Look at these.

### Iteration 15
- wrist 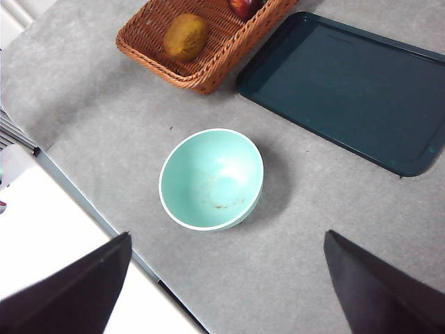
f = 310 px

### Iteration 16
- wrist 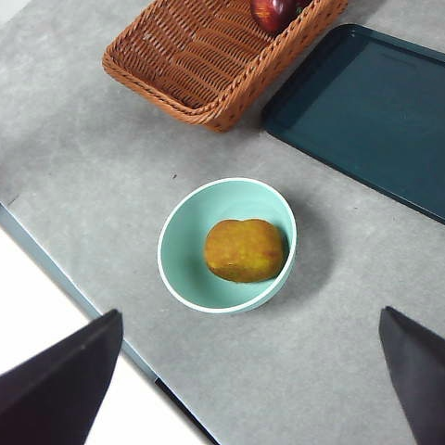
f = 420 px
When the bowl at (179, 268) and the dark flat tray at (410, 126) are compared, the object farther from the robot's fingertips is the dark flat tray.
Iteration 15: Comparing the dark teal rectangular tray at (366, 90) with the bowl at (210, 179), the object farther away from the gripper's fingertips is the dark teal rectangular tray.
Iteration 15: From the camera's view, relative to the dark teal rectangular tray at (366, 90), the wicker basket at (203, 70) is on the left.
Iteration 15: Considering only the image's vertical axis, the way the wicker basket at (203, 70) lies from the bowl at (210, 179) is up.
